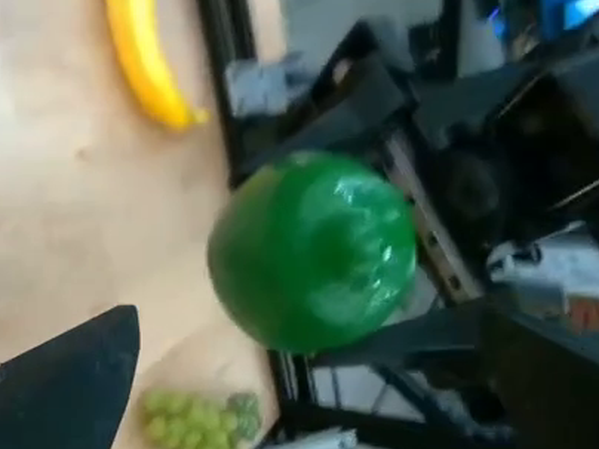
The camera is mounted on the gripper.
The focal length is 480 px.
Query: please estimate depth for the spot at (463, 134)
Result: 0.209 m
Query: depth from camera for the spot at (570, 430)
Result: 0.080 m
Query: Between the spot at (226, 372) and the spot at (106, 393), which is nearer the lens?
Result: The spot at (106, 393)
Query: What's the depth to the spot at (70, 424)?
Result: 0.072 m
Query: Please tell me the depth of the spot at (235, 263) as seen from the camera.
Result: 0.150 m
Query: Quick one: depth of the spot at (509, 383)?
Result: 0.097 m
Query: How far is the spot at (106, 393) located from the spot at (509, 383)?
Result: 0.078 m
